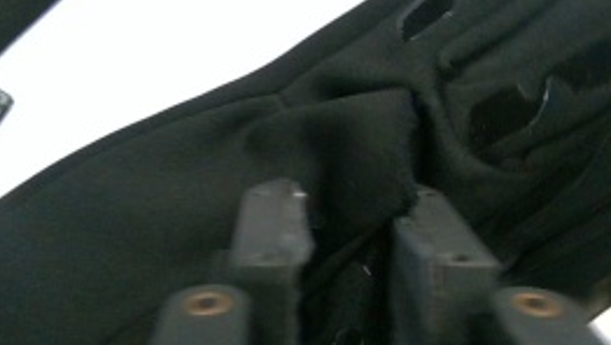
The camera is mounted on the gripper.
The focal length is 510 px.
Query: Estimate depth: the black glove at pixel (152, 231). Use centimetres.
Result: About 10.0 cm
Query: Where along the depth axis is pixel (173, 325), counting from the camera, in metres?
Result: About 0.064 m
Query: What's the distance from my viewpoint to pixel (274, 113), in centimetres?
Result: About 11.3 cm
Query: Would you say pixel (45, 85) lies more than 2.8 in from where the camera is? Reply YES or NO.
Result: YES
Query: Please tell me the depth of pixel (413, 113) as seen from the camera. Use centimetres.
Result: About 11.0 cm
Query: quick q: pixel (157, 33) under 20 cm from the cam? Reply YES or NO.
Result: YES
